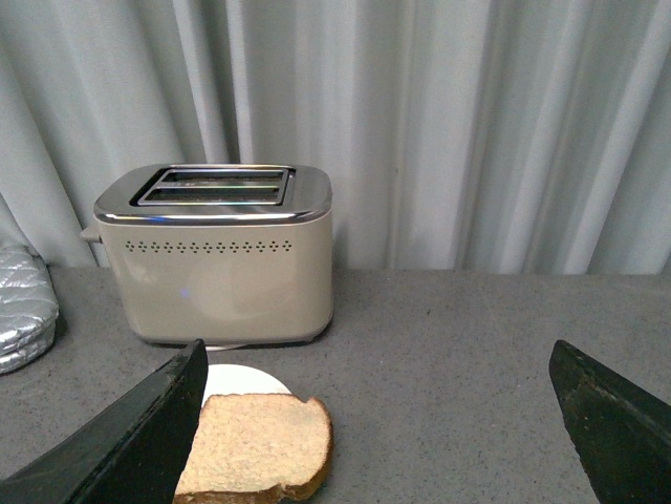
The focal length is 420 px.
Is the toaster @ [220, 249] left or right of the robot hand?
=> Left
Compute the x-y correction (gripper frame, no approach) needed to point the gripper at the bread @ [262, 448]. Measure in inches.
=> Left by 2.9 inches / down by 10.1 inches
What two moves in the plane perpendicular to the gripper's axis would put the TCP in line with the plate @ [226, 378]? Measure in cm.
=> Left by 12.7 centimetres / down by 26.9 centimetres
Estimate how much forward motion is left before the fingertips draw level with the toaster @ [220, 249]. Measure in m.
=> 0.297 metres
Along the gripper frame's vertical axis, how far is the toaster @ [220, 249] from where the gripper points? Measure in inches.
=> Down by 5.4 inches
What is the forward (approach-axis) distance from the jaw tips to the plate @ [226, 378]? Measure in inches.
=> 9.8 inches
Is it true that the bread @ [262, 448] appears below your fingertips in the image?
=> Yes
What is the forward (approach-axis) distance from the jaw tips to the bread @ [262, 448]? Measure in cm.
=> 15.4 centimetres
